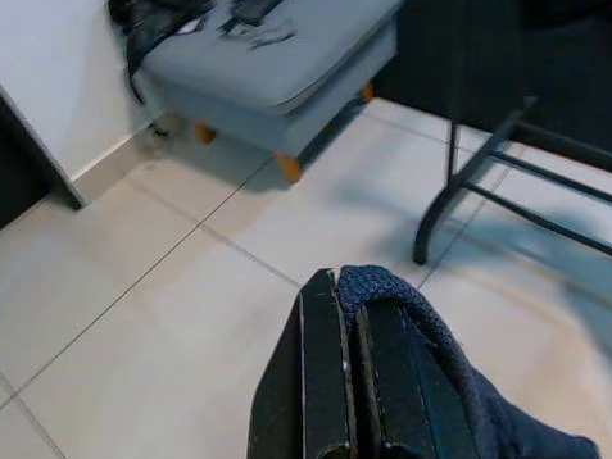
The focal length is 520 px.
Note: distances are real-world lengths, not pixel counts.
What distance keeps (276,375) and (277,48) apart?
103.9cm

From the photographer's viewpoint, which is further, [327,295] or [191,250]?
[191,250]

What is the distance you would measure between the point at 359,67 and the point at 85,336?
849mm

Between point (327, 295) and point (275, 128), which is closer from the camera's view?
point (327, 295)

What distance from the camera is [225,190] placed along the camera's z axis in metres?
1.311

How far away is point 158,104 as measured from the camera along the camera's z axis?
1.320 meters

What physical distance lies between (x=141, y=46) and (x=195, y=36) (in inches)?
4.80

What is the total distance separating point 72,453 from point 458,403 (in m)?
1.063

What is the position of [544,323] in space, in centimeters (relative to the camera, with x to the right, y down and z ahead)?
(42.9, 16.9, 94.6)

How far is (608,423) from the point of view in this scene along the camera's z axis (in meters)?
0.842

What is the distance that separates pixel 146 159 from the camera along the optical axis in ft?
4.750

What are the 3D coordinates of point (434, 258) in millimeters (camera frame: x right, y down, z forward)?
(262, 58, 1072)

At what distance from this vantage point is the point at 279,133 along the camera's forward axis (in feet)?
3.559

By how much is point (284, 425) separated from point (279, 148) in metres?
1.079

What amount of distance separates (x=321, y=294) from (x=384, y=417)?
0.027 metres

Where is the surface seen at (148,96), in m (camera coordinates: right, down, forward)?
(-0.393, -0.330, 1.273)

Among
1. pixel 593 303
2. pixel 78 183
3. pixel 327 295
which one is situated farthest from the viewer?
pixel 78 183

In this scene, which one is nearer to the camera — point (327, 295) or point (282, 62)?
point (327, 295)

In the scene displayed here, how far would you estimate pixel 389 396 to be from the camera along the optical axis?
0.240ft

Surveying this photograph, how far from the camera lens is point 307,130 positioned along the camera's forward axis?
3.682ft

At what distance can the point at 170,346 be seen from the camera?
41.51 inches

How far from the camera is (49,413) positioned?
1015 mm

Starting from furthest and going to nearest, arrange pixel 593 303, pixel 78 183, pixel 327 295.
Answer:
pixel 78 183 → pixel 593 303 → pixel 327 295
